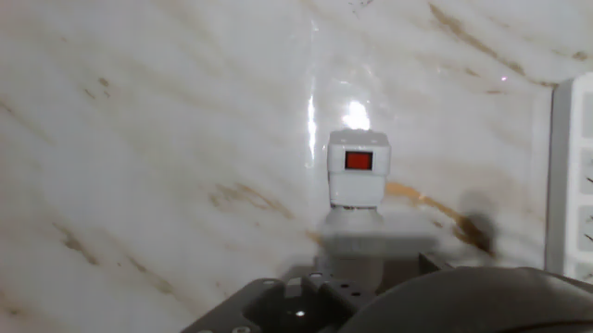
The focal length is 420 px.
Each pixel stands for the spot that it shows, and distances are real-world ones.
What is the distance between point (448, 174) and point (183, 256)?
238 mm

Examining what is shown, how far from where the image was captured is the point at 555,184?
33.5 cm

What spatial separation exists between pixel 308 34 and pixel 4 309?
36.7 centimetres

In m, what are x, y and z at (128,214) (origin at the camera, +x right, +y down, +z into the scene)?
(-0.154, 0.041, 0.372)

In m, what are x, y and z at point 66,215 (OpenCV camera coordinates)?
(-0.211, 0.042, 0.376)

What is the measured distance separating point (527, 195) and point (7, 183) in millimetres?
454

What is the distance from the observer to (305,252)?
1.178 ft

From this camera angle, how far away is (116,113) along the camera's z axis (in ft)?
1.233

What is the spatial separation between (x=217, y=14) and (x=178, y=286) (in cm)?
24.2

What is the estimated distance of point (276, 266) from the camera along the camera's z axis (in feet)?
1.181

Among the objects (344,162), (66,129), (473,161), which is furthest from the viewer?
(66,129)

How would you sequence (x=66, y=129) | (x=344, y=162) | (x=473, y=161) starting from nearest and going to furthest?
(x=344, y=162) < (x=473, y=161) < (x=66, y=129)

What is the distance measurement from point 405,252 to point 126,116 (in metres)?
0.271

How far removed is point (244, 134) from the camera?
1.206 ft

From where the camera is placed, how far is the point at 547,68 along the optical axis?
352 mm

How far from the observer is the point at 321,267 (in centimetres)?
35.8

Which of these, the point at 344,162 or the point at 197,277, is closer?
the point at 344,162

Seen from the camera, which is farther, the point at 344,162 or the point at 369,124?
the point at 369,124

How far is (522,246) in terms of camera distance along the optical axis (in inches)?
13.65

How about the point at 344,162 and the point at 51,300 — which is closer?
the point at 344,162

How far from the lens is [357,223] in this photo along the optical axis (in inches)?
12.04

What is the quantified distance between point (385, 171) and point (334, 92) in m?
0.106

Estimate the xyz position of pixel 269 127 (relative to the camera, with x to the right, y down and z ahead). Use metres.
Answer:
(-0.029, -0.036, 0.366)
